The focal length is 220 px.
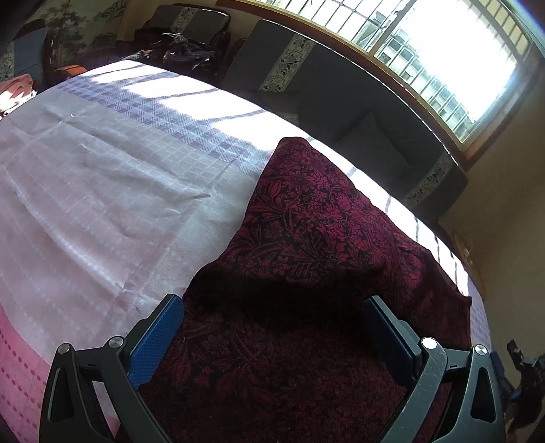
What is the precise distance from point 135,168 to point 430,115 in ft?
4.804

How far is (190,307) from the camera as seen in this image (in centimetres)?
10.9

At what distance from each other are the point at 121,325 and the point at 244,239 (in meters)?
0.090

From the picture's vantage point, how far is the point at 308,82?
3.013ft

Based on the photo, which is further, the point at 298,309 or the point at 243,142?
the point at 243,142

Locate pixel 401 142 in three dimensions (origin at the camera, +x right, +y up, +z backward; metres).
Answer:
(0.676, 0.428, -0.946)

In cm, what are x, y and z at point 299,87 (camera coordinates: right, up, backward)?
(13.6, 67.9, -94.0)

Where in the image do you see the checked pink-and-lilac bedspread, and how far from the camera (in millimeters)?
(95, 192), 131 millimeters

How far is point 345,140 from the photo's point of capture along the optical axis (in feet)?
3.210

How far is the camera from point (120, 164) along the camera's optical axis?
159 millimetres

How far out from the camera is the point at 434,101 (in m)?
1.023

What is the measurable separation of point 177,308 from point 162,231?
6.8cm

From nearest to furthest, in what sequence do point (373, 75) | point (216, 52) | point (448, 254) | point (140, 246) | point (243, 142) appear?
1. point (140, 246)
2. point (243, 142)
3. point (448, 254)
4. point (216, 52)
5. point (373, 75)

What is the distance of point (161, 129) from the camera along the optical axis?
21.3 centimetres

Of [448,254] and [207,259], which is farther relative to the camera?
[448,254]

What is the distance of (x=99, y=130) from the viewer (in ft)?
0.551

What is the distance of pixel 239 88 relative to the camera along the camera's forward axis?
984mm

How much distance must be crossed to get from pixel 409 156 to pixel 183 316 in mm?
1240
